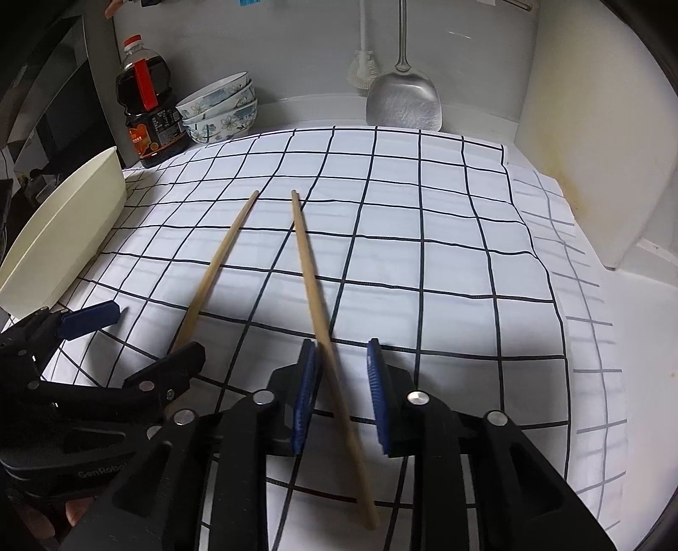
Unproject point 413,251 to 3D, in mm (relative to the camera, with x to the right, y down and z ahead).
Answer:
(48, -25, 164)

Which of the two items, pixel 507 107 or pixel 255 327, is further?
pixel 507 107

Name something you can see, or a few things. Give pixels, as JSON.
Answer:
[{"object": "cream tub", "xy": [63, 229]}]

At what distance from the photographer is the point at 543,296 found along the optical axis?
0.429 feet

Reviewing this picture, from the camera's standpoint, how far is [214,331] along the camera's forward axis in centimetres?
13.9

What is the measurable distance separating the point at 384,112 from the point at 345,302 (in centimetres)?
23.8

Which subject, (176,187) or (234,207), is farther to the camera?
(176,187)

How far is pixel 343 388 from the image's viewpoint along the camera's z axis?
0.12 meters

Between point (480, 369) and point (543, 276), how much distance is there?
0.09 metres

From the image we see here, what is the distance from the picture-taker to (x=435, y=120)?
0.821ft

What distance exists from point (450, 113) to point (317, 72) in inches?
8.28

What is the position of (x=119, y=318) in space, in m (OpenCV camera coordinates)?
(-0.171, 0.023, 0.147)

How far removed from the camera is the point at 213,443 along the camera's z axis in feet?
0.20

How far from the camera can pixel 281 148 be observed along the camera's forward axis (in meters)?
0.25

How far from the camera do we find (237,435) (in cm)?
5.9

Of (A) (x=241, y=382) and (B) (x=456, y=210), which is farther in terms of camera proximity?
(B) (x=456, y=210)

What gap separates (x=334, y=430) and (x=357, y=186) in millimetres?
189

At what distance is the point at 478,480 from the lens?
0.05m
